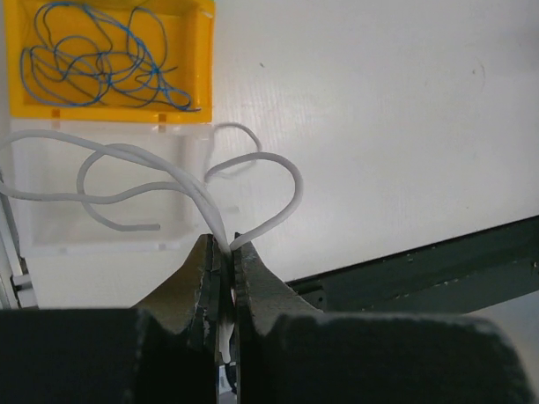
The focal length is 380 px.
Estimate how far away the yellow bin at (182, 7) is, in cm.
33.5
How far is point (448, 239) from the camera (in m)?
0.55
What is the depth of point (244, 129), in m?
0.44
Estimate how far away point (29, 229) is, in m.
0.33
